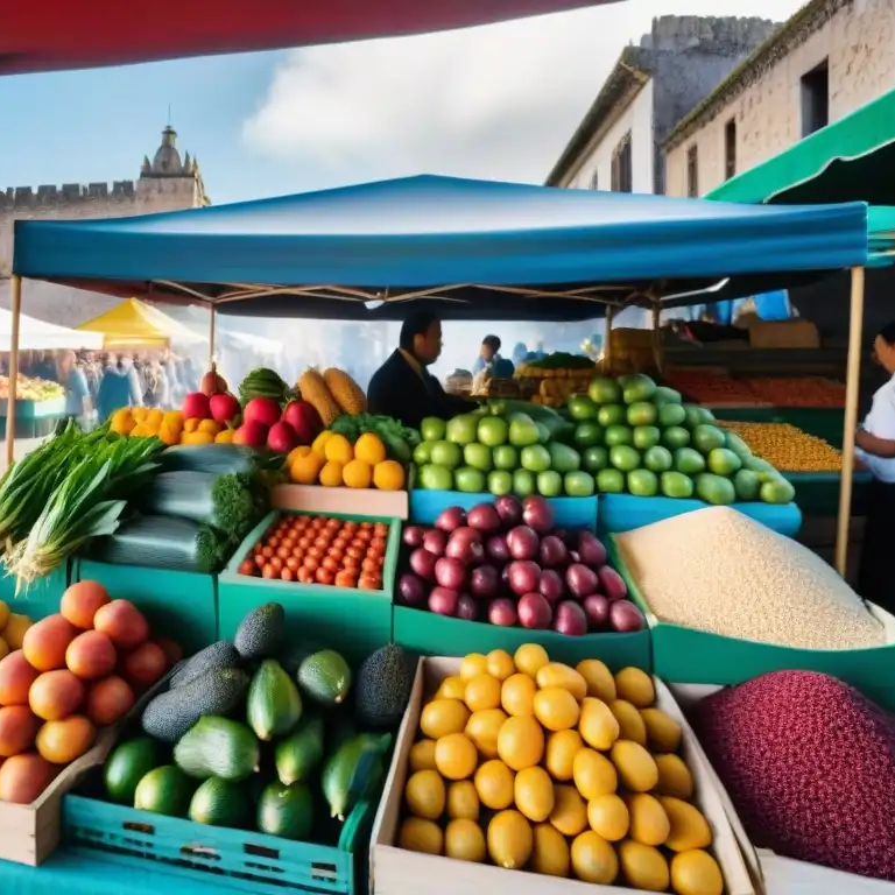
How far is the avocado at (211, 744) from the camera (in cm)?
172.6
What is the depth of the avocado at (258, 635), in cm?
206.4
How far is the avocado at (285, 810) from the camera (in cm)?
162.5
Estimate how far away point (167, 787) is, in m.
1.690
